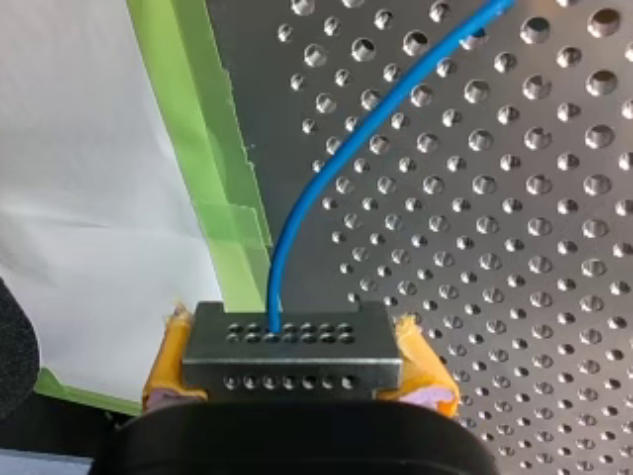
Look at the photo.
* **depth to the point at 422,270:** 286 millimeters
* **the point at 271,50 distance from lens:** 243 millimeters
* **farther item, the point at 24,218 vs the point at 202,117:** the point at 24,218
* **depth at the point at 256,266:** 329 millimeters
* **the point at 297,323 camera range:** 118 millimeters
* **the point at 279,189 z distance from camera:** 287 millimeters
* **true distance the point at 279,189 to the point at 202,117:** 49 millimeters
